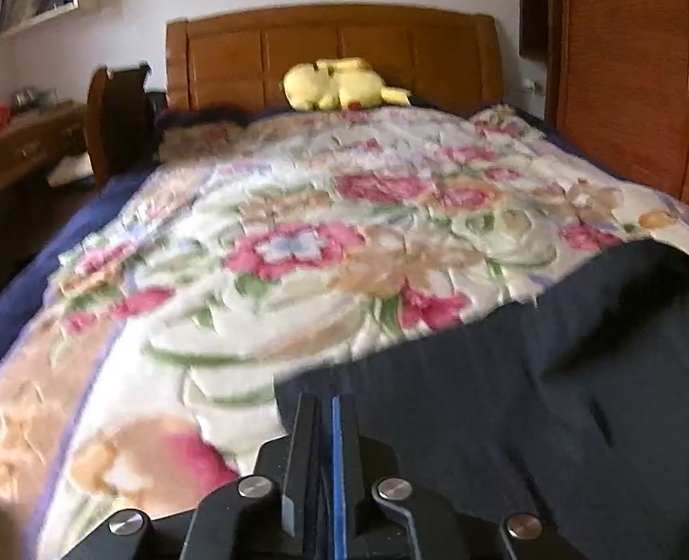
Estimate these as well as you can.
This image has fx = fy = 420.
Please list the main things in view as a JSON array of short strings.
["bed with wooden headboard", "floral quilt", "yellow plush toy", "dark fabric", "wooden desk", "black gripper"]
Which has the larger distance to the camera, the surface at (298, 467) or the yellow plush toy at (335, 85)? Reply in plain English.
the yellow plush toy at (335, 85)
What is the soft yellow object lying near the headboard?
It is a yellow plush toy.
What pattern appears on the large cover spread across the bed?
It has a floral pattern with pink and peach blossoms and green leaves on a pale background.
